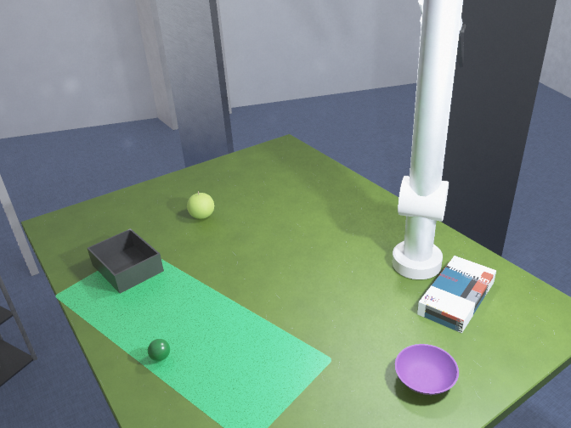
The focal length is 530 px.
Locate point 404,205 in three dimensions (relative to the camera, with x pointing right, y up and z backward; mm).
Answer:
(237, 16, -1048)

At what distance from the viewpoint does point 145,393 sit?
92.0cm

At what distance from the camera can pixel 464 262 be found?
1.109 metres

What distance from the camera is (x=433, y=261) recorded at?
1116 mm

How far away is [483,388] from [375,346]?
0.197m

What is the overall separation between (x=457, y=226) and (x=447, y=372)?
4.102 feet

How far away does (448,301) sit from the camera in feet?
3.326

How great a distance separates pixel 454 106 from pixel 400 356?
1068 millimetres

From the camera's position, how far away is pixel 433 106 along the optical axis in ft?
3.015

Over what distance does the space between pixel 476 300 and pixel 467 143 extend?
98.6cm

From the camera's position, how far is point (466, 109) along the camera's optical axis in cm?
177.2

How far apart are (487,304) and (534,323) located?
92 mm

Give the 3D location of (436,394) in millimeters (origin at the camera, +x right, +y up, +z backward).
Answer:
(245, -293, -856)

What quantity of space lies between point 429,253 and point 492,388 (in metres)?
0.317

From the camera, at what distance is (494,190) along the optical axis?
2107 millimetres

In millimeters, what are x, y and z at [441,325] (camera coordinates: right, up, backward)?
(299, -214, -1010)

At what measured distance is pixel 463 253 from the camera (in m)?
1.190

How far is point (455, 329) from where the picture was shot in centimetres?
99.4
